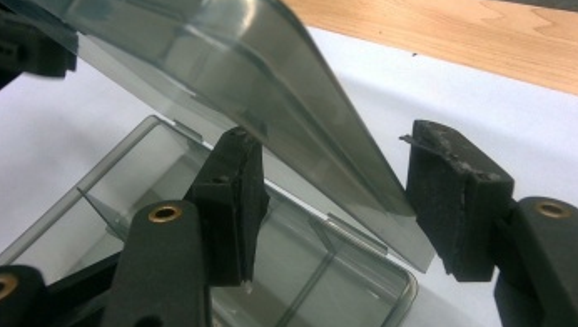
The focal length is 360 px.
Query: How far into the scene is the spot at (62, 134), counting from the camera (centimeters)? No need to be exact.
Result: About 35 cm from the camera.
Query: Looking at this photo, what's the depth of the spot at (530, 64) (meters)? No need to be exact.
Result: 0.24 m, roughly.
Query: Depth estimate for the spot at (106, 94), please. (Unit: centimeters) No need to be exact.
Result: Roughly 36 cm from the viewpoint.
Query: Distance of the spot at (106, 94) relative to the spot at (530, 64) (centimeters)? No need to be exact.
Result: Close to 37 cm.
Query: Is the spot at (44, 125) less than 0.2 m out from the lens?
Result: No
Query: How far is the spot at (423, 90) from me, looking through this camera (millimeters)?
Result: The depth is 235 mm.
